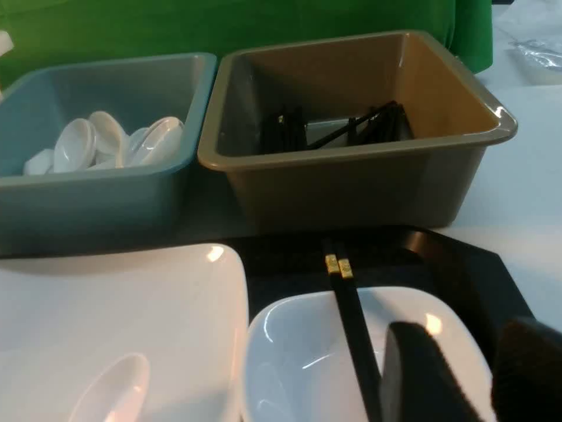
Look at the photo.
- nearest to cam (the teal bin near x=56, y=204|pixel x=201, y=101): The teal bin near x=56, y=204
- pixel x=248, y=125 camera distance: 56.4 centimetres
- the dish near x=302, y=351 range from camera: 30.9 centimetres
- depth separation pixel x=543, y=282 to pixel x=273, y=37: 26.6 centimetres
